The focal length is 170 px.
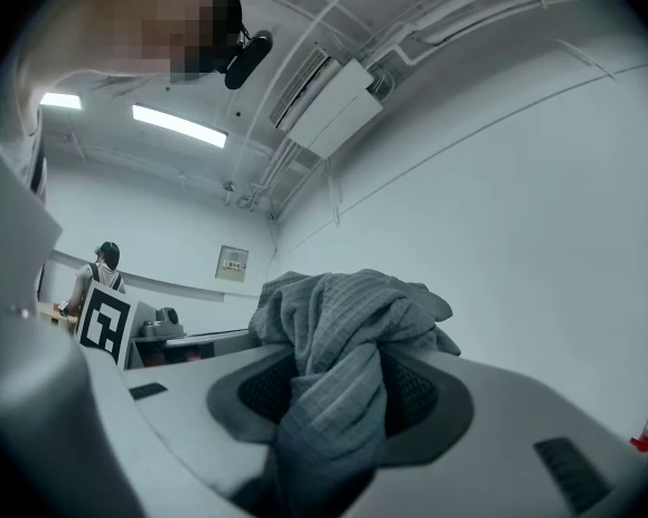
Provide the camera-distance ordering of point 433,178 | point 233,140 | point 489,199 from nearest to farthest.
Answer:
point 489,199
point 433,178
point 233,140

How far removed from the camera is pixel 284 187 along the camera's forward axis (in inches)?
108.65

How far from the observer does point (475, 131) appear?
26.73 inches

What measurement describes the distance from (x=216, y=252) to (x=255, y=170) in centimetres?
147.4

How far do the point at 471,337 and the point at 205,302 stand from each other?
3.11 meters

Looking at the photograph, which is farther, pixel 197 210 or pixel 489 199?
pixel 197 210

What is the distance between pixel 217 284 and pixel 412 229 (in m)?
2.77

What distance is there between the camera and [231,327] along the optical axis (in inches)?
97.32

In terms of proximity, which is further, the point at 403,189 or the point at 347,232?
the point at 347,232

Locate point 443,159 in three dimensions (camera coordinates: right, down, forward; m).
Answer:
(0.787, -0.668, 0.868)

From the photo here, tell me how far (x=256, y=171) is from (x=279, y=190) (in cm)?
49.5

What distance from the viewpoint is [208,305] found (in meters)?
2.37

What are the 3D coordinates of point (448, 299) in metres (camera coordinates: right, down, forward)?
(0.641, 0.215, 0.739)

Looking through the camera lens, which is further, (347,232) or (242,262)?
(242,262)

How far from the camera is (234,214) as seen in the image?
289.4cm

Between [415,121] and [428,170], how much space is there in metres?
0.61

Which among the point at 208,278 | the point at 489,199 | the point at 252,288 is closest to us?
the point at 489,199

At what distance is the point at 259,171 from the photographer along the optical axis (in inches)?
99.09

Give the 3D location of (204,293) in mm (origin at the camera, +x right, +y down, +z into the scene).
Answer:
(-1884, 546, 2379)

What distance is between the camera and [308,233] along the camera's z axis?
2.22 m

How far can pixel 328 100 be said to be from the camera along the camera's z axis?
46.55 inches

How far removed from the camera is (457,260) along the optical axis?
2.423 feet

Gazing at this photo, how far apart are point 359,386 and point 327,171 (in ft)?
7.20
